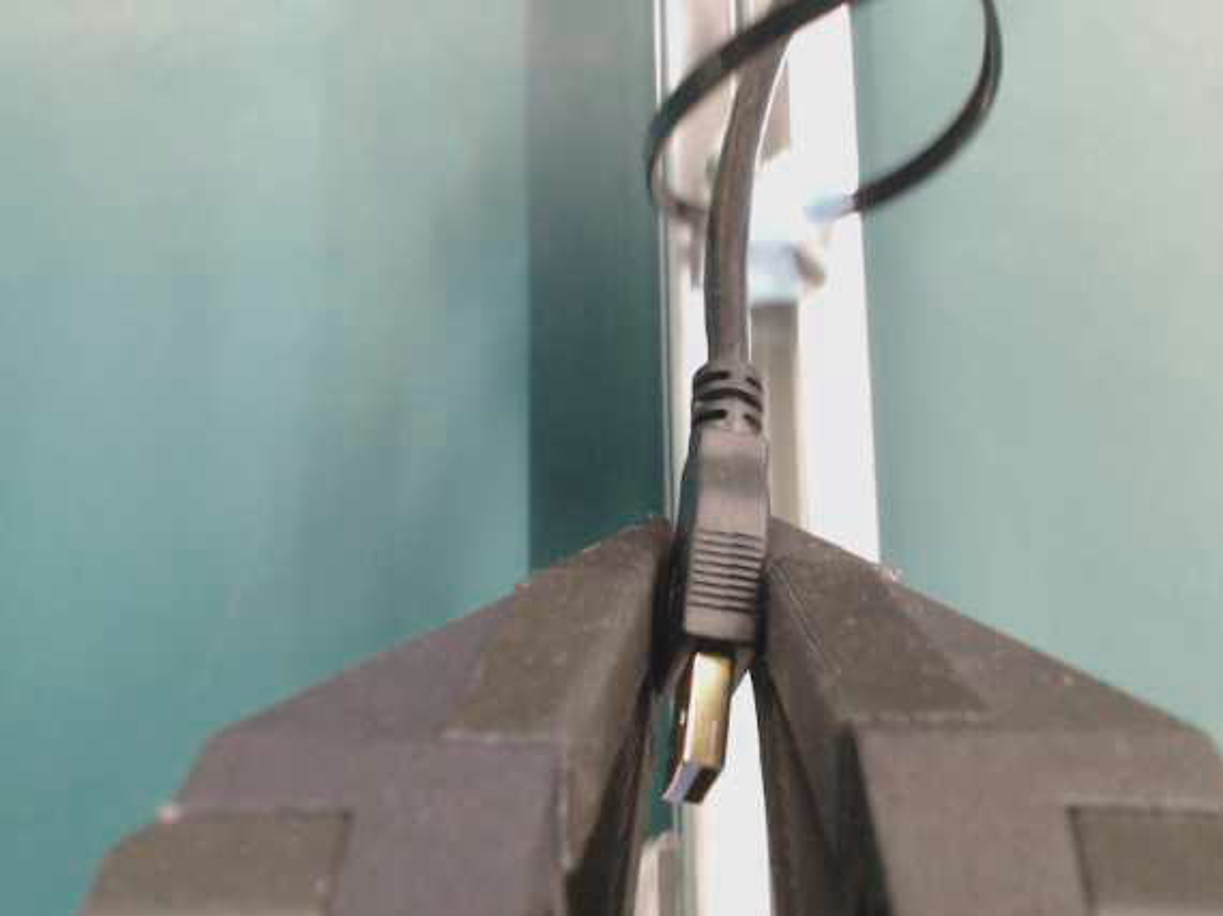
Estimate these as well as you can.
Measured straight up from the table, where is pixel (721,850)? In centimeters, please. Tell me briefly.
Its height is 2.3 cm.
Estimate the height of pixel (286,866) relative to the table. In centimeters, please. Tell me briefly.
Its height is 15.7 cm.
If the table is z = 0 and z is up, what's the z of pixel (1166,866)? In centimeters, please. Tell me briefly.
It's 16.0 cm up.
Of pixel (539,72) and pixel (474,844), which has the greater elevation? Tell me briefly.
It's pixel (474,844).
